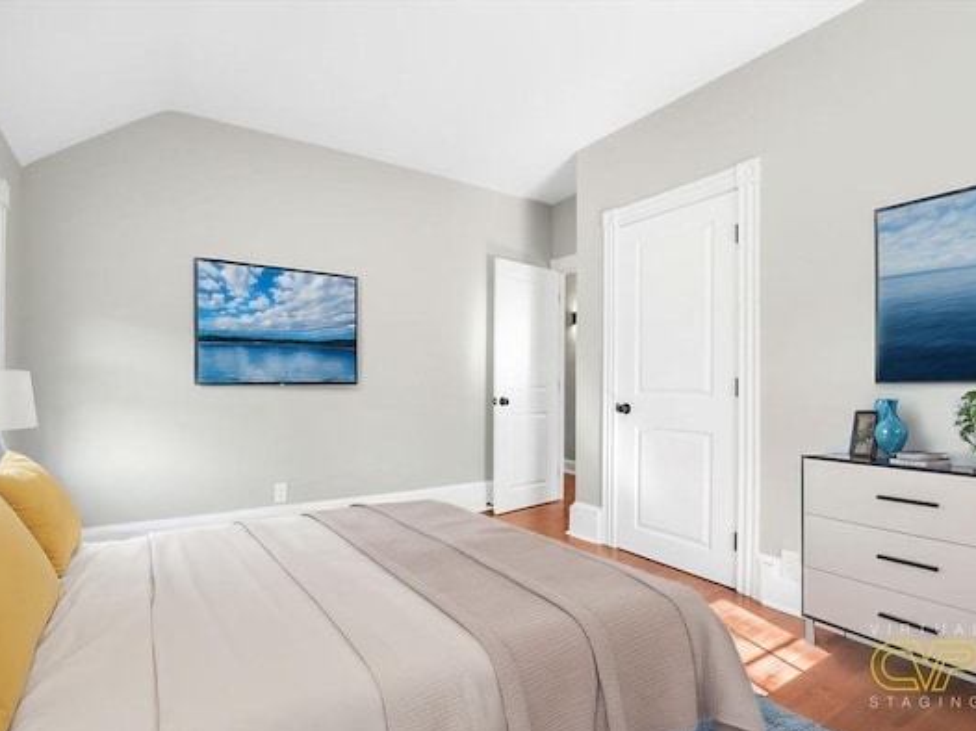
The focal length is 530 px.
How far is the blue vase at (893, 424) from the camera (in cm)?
207.8
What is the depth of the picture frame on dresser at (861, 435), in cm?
220.1
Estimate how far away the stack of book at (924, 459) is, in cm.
196.0
